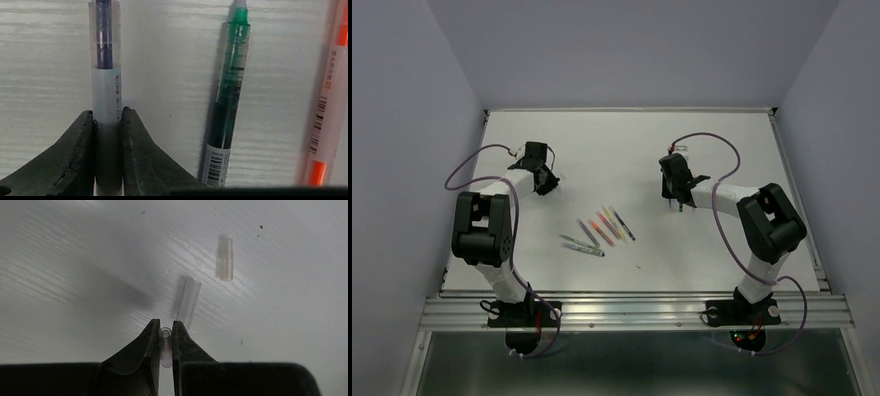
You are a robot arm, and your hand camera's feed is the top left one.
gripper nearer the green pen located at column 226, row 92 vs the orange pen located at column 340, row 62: The green pen
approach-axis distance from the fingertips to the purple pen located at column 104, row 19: 16 millimetres
